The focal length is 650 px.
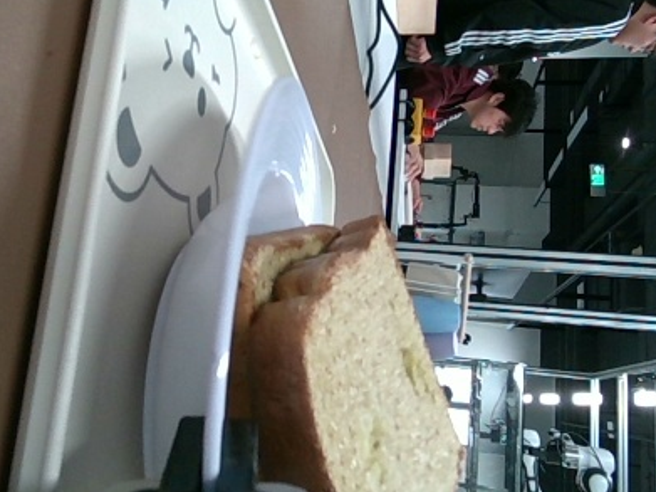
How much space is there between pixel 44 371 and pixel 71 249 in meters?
0.028

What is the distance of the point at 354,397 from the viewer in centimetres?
18.3

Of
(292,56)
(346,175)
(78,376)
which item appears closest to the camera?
(78,376)

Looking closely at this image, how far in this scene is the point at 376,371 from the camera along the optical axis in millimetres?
200

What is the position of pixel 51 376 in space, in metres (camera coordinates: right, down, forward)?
(-0.061, 0.029, 0.137)

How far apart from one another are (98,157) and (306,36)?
31.8 cm

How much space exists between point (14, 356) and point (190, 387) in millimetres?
45

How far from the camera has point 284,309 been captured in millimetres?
174

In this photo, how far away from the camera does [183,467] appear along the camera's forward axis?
13.4 cm

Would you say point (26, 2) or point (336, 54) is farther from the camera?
point (336, 54)

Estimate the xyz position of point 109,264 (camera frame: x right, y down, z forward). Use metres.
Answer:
(-0.060, 0.005, 0.174)

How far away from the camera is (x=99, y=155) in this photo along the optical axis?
148 millimetres

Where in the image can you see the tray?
(135, 73)

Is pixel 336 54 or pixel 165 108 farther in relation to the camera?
pixel 336 54

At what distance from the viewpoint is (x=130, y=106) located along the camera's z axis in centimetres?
18.0

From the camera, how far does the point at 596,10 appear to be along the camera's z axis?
1.745 metres

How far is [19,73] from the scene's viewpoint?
5.18 inches

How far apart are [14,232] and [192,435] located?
0.199 feet
